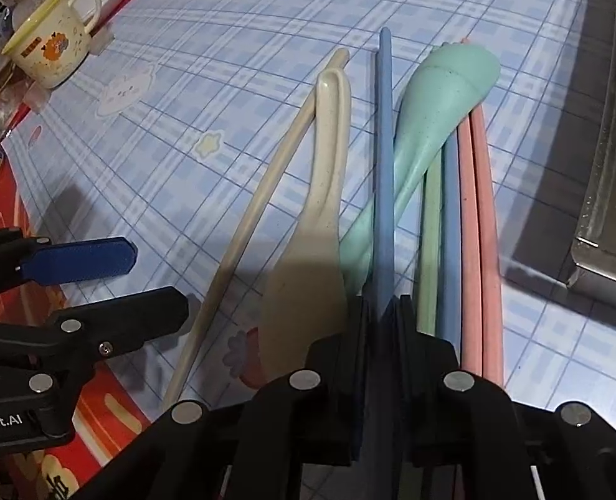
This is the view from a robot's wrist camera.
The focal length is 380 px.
- How far away does the mint spoon at (430, 124) sit from the point where this was shot, in centimetres?
- Estimated at 13.6 centimetres.
- How far away does pixel (154, 222) sit from the point where this was shot, in centimetres?
- Estimated at 19.0 centimetres.
- How far away does the steel tray at (606, 143) sit from the point where this was shot, in centimetres?
- Estimated at 8.3 centimetres.
- How far away does pixel (334, 268) sit from the point where this was shot, in centimetres?
- Estimated at 13.5 centimetres.
- How far away does the dark blue chopstick at (382, 143) sit from the point where this was shot, in centimetres?
- Estimated at 15.0 centimetres.
- How far away does pixel (250, 125) sit from the point where this was shot, in centimetres?
- Estimated at 19.2 centimetres.
- What's the z-distance of pixel (104, 355) from the camera, in centimetres?
- 10.9 centimetres from the camera.
- how far away is pixel (515, 330) from the camera in this shot
Answer in centimetres.
- Its depth is about 11.2 centimetres.
